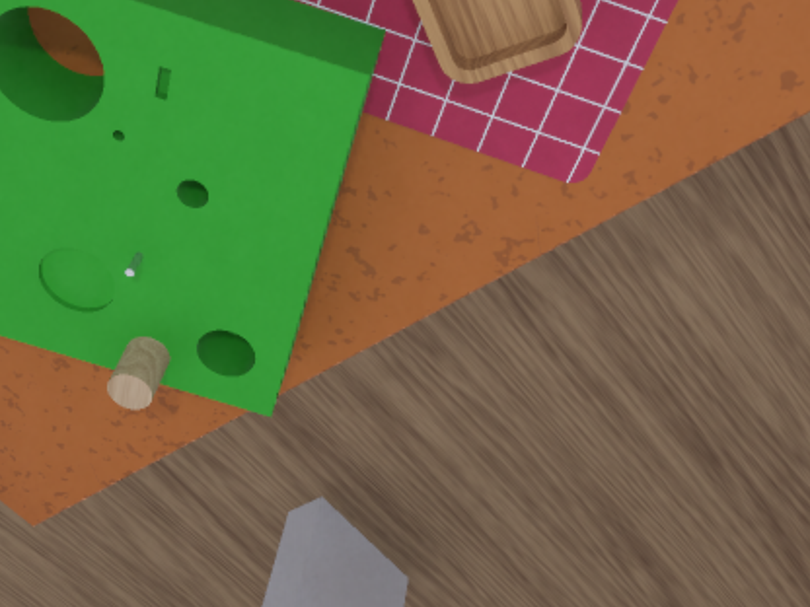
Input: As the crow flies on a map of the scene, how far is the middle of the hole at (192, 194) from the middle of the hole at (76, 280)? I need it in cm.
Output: 8.7cm.
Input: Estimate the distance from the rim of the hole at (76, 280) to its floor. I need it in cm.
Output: 0.4cm.
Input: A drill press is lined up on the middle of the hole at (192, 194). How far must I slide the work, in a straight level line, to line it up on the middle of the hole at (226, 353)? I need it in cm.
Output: 9.5cm.
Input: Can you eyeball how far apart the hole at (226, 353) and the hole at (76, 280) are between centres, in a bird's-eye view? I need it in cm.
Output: 8.3cm.
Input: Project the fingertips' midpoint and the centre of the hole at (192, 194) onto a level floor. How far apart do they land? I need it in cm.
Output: 21.9cm.
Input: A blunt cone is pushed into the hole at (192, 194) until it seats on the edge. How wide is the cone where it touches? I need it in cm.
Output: 1.5cm.
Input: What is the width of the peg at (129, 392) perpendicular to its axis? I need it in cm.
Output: 2.3cm.
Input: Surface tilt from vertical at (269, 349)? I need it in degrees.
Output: 90 deg.
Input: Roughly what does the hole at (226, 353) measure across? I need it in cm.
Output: 3.1cm.
